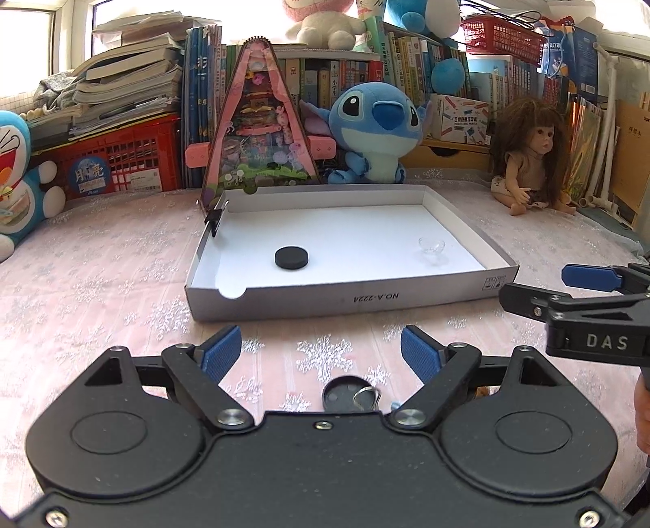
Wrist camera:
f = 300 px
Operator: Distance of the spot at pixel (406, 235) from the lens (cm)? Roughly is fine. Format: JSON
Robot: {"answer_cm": 36}
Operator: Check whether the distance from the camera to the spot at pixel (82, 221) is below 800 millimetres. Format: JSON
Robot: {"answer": true}
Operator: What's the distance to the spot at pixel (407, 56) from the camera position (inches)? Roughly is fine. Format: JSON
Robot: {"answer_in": 20}
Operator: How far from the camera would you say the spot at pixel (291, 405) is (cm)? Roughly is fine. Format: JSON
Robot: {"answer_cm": 17}
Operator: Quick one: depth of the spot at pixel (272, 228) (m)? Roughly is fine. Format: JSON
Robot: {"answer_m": 0.37}
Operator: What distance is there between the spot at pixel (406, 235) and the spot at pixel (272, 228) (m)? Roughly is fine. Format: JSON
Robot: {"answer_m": 0.16}
